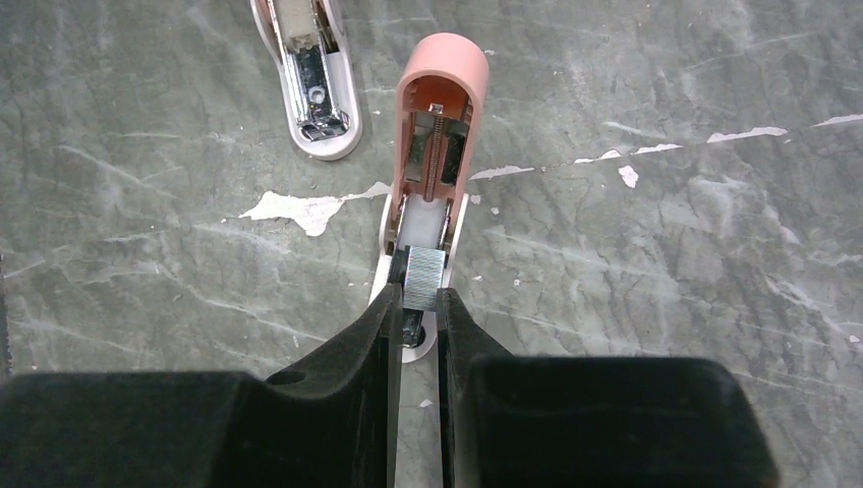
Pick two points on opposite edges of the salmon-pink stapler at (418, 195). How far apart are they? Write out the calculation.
Actual size ~ 2.5 cm
Endpoints: (390, 191), (465, 204)
Apparent size = sqrt((465 - 390)**2 + (204 - 191)**2) = 76 px
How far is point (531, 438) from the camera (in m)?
0.031
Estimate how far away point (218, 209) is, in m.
0.176
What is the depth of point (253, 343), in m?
0.173
